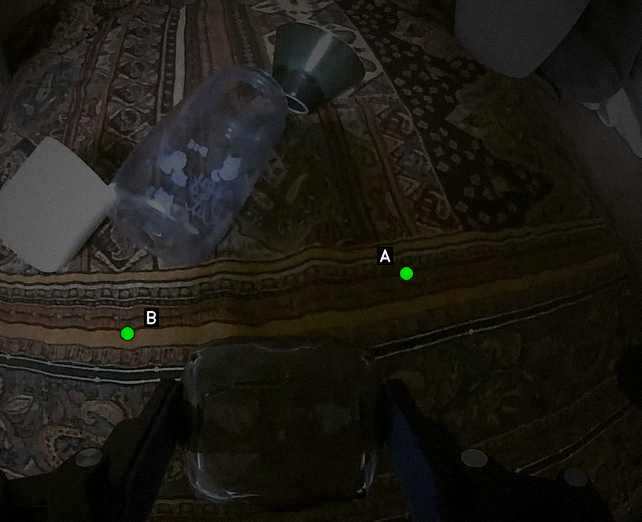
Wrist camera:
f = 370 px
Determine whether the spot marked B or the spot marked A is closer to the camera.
the spot marked B
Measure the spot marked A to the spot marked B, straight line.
17.3 cm
